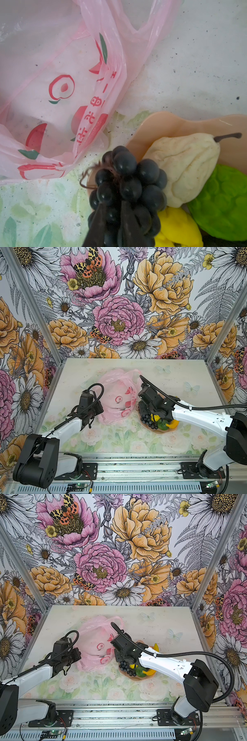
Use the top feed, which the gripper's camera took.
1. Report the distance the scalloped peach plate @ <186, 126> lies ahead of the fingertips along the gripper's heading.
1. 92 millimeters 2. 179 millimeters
1
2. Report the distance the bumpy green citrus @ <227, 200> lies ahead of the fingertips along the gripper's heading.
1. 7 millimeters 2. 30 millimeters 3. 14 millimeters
2
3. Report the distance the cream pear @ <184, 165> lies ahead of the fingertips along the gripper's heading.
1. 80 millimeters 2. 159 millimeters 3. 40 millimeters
3
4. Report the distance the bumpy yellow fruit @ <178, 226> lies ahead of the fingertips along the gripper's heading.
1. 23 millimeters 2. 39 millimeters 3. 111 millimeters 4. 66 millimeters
1
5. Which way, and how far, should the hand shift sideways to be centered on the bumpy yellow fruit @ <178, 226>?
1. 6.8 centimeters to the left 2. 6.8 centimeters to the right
2
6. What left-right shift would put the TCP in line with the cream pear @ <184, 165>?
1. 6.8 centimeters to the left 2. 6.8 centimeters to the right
2
